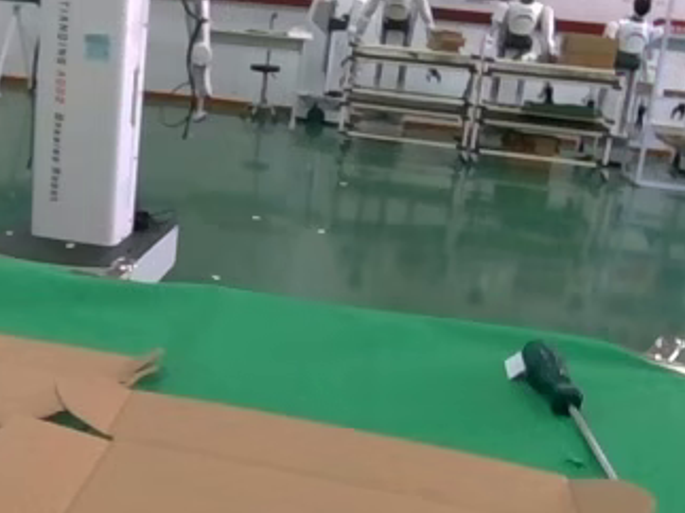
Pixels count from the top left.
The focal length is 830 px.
What's farther from the viewpoint: the spot at pixel (166,240) or the screwdriver at (563,397)?
=> I'd go with the spot at pixel (166,240).
Tell me the distance between the camera and the spot at pixel (107,422). I need it in m.
=> Depth: 0.42m.
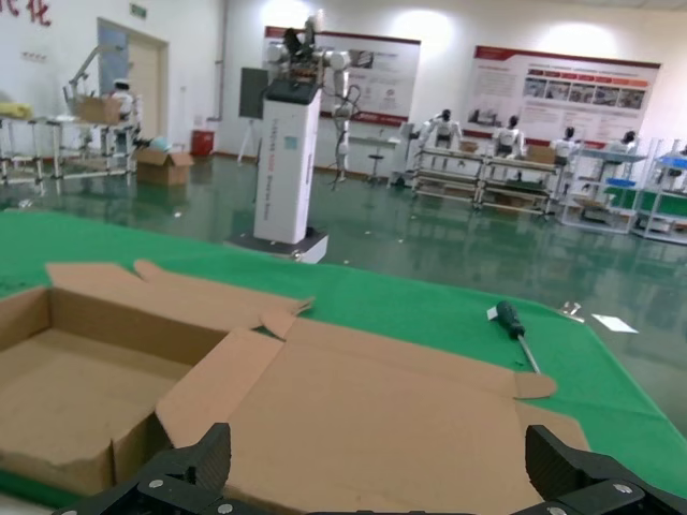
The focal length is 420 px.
What's farther from the viewpoint: the lid at (365,420) or the spot at pixel (442,305)?
=> I'd go with the spot at pixel (442,305).
Tell me the distance between the camera and the spot at pixel (636,465). I need it in m.
=> Depth: 0.41m.
